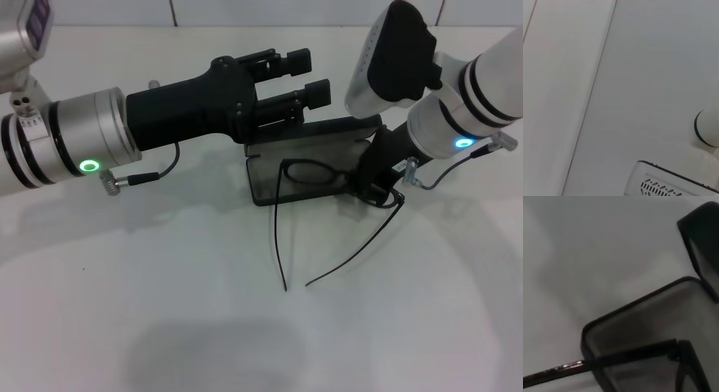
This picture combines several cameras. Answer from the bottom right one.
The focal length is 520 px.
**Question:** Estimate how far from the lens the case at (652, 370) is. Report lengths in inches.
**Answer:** ~9.3 inches

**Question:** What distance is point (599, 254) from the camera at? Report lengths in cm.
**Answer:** ~27.2 centimeters

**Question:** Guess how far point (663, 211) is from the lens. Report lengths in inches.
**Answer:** ~11.4 inches

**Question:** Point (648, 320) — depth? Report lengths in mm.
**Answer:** ~248 millimeters

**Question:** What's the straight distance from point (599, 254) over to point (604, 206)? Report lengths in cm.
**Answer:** ~3.0 centimeters

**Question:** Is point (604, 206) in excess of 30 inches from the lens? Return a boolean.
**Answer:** false

